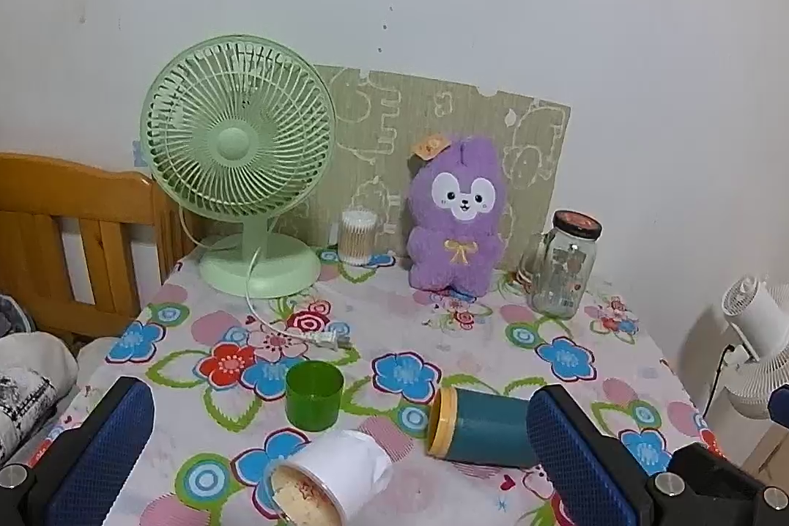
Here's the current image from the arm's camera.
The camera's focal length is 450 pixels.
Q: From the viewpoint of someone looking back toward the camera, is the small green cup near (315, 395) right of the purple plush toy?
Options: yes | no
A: yes
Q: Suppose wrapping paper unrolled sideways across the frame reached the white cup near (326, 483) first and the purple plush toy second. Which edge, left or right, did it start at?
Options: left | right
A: left
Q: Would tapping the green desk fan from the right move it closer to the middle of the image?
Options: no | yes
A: no
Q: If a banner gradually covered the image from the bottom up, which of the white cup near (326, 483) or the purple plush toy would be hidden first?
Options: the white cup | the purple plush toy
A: the white cup
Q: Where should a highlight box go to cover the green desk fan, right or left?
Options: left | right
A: left
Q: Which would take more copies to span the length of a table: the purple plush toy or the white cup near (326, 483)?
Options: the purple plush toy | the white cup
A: the white cup
